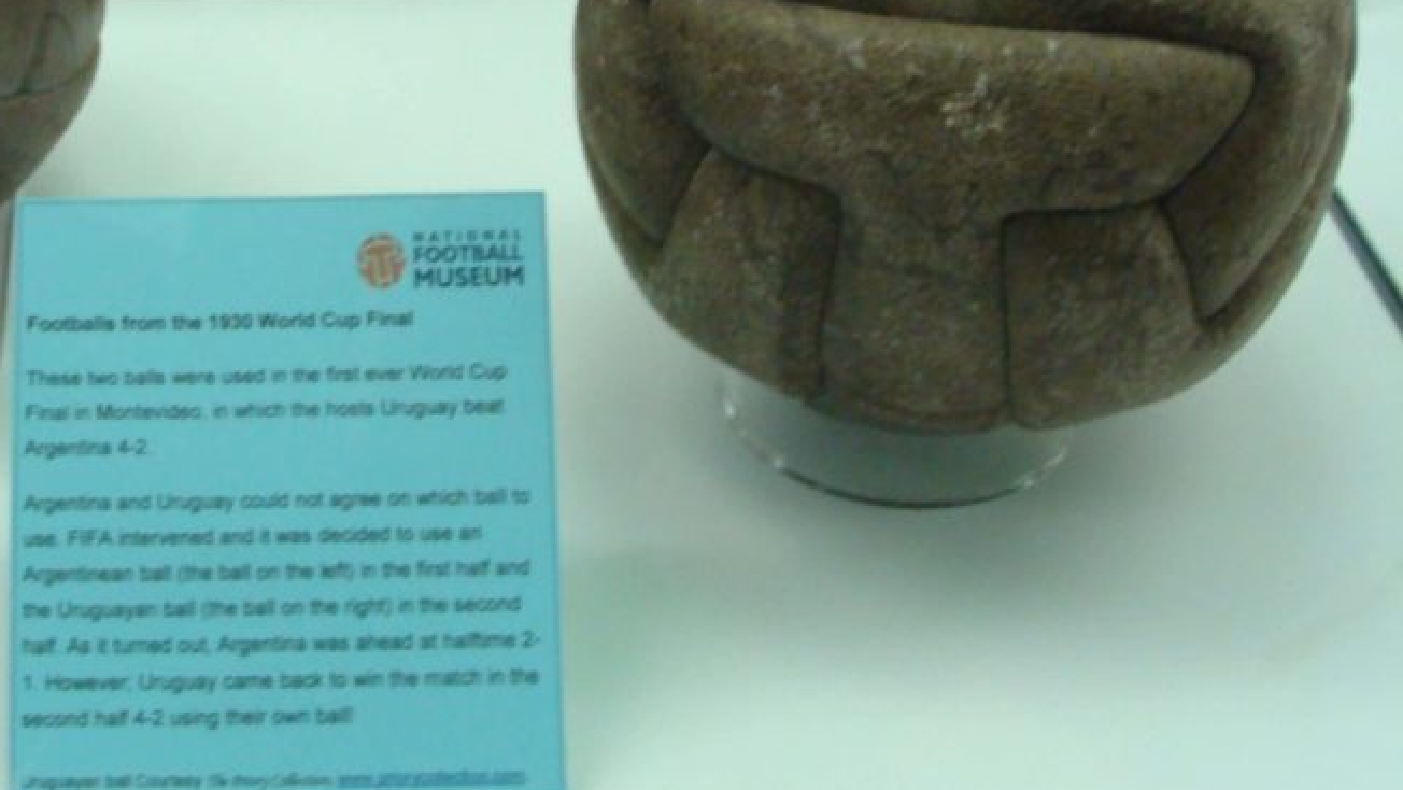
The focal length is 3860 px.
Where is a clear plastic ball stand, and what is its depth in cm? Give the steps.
Pixel: (885, 455)
Edge pixels: (732, 427), (1044, 476)
Apparent size = √((1044 - 732)² + (476 - 427)²) = 316 px
Physical size ≈ 9.6 cm
Distance from the camera = focal length · physical size / apparent size = 3860 · 9.6 / 316 = 117.3 cm
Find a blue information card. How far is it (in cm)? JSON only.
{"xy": [285, 502], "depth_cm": 103.5}
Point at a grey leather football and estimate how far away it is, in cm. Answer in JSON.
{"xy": [967, 48], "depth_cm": 103.2}
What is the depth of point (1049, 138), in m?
1.029
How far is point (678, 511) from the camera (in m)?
1.155
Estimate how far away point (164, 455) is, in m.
1.034
